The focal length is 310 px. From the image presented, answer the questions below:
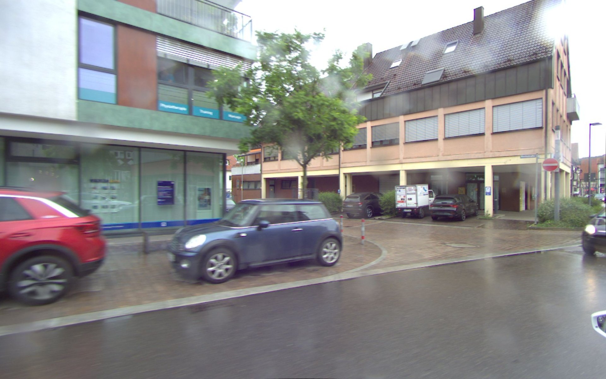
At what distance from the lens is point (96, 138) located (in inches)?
373

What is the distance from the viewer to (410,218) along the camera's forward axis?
62.1ft

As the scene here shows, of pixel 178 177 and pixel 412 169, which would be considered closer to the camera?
pixel 178 177

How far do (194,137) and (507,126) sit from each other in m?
17.1

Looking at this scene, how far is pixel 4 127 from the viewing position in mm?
7855

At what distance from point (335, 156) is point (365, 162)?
164 inches

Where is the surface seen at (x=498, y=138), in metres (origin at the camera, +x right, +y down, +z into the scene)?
(11.22, -2.97, 18.08)

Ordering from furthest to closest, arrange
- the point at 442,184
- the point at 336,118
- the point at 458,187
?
the point at 442,184 → the point at 458,187 → the point at 336,118

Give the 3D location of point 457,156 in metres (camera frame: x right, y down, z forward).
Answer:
(9.62, -2.11, 19.59)

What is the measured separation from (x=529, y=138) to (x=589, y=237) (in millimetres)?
7930

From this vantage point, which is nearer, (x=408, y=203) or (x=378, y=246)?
(x=378, y=246)

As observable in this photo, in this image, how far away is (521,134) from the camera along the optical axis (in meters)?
14.8

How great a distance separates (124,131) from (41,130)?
1.93 meters

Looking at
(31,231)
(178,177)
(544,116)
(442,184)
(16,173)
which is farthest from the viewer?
(442,184)

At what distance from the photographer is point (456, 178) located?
2382cm

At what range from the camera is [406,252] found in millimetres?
8113

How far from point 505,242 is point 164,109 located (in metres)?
11.9

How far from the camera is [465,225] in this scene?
50.3 feet

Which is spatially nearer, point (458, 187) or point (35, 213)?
point (35, 213)

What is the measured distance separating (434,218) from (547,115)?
777cm

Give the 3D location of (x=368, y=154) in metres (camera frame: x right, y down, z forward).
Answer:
(4.90, -2.78, 24.15)

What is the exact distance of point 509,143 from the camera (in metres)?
17.7

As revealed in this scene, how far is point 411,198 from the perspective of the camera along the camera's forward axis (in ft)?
63.0
